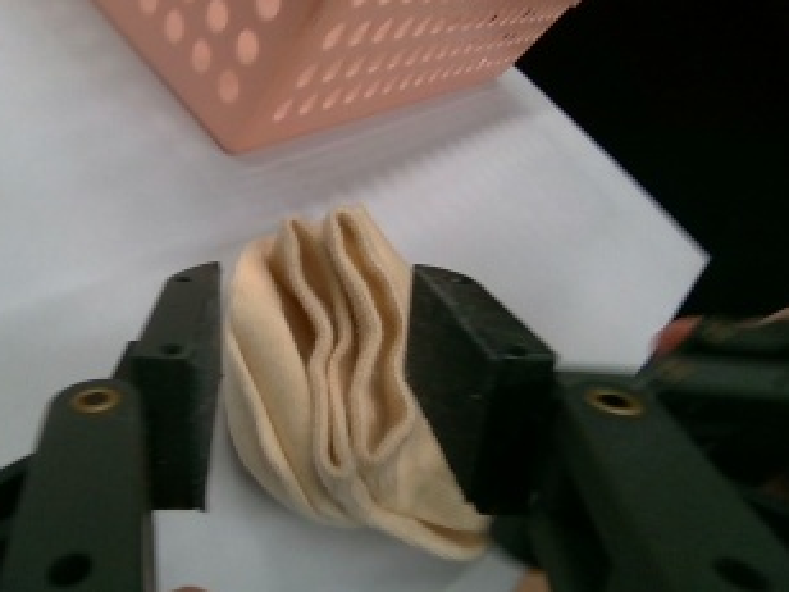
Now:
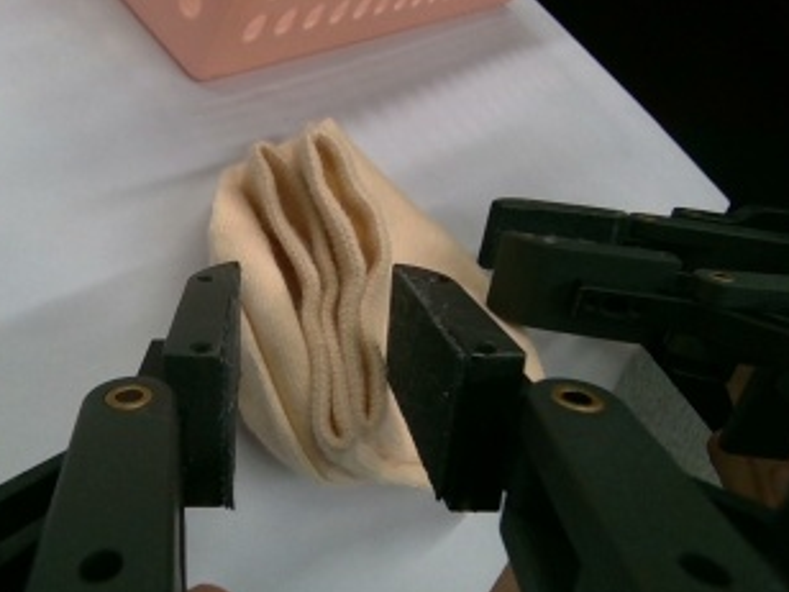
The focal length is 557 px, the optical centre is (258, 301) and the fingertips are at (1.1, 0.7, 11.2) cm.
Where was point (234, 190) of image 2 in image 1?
[259, 258]
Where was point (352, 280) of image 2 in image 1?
[369, 335]
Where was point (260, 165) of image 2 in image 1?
[288, 235]
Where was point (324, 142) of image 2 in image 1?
[345, 218]
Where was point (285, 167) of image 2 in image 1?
[311, 238]
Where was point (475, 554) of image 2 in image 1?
out of view
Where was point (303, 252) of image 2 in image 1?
[320, 309]
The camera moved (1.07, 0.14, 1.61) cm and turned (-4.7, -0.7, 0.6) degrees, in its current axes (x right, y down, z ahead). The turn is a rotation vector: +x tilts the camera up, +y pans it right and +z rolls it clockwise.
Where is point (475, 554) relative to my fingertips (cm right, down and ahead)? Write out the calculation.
In image 1: out of view, so can't triangulate
Estimated depth ≈ 13.8 cm
Right of the camera = (x - centre x) * depth / focal length = (475 - 258) * 13.8 / 557 = 5.4 cm
Down from the camera = (y - centre y) * depth / focal length = (554 - 301) * 13.8 / 557 = 6.3 cm
From the fingertips = (right, down, depth) - fingertips = (5.4, 6.3, 13.8) - (1.1, 0.7, 11.2) = (4.3, 5.6, 2.6) cm
Between the fingers? no
